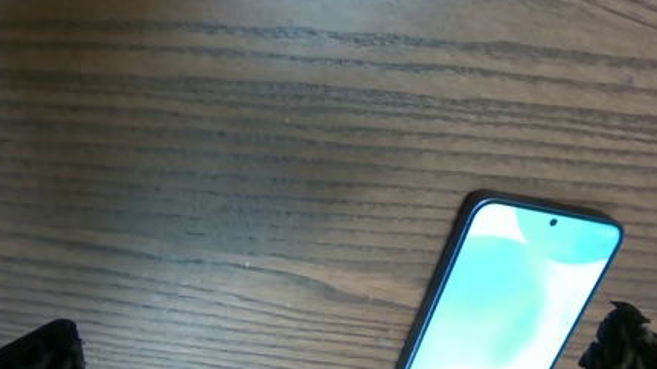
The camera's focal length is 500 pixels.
From where this photo was taken, how far away is pixel (92, 128), in cm? Tell me briefly.
Answer:
Pixel (92, 128) appears at a camera distance of 15.8 centimeters.
Is pixel (554, 224) located more distant from the camera compared to pixel (267, 105)? Write 1 for yes and 0 for no.
Answer:
1
Distance of pixel (447, 307) from the lens, in cm? Tell me briefly.
Answer:
Measured from the camera, pixel (447, 307) is 21.1 centimeters away.
Which is the more distant of pixel (397, 0) and pixel (515, 295)? Tell me briefly.
Answer:
Between pixel (515, 295) and pixel (397, 0), the one that lies farther from the camera is pixel (515, 295).
Please report the distance between the lens and pixel (200, 105). Give it in cm. Tell me briefly.
Answer:
Pixel (200, 105) has a depth from the camera of 16.2 centimeters.
Say how far pixel (397, 0) is from pixel (200, 105). Give it in cm. Tell me briefly.
Answer:
The straight-line distance between pixel (397, 0) and pixel (200, 105) is 7.3 centimeters.
What is the Euclidean distance between pixel (267, 105) and pixel (554, 224), in cm? Tell me briefly.
Answer:
In the real scene, pixel (267, 105) and pixel (554, 224) are separated by 12.5 centimeters, point to point.
